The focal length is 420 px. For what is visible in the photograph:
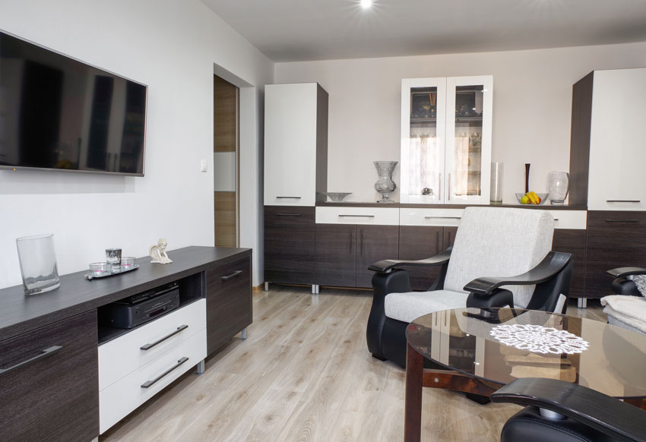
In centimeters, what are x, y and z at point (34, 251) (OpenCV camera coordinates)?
(-110, 12, 158)

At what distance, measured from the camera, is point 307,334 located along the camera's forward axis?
9.82ft

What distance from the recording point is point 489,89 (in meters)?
3.94

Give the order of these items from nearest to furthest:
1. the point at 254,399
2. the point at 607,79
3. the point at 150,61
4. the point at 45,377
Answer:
1. the point at 45,377
2. the point at 254,399
3. the point at 150,61
4. the point at 607,79

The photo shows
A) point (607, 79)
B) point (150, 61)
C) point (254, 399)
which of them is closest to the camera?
point (254, 399)

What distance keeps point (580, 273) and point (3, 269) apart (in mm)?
4165

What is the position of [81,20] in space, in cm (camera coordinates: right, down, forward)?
(-120, -100, 207)

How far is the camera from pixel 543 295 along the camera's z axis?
2.18 metres

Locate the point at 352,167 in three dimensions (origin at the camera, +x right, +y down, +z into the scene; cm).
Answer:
(33, -60, 466)

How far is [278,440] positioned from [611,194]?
3531 millimetres

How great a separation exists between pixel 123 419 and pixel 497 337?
1.60 metres

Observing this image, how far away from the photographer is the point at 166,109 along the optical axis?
277 cm

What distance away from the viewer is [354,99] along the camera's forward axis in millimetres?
4637

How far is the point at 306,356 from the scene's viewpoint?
8.44 ft

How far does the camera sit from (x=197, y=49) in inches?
123

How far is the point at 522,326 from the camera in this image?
5.29 ft

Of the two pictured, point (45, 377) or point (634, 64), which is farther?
point (634, 64)

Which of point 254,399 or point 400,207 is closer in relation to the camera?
point 254,399

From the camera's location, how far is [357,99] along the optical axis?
4.62m

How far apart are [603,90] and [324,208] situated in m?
2.69

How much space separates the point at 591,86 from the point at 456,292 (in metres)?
2.53

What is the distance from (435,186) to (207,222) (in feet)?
7.04
